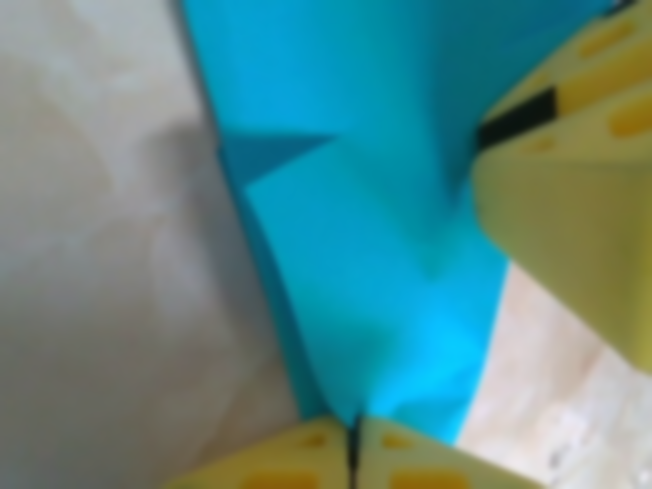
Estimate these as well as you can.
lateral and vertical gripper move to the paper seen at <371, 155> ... Right 0.3 cm, up 5.1 cm.
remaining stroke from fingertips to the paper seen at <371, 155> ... 1.5 cm.
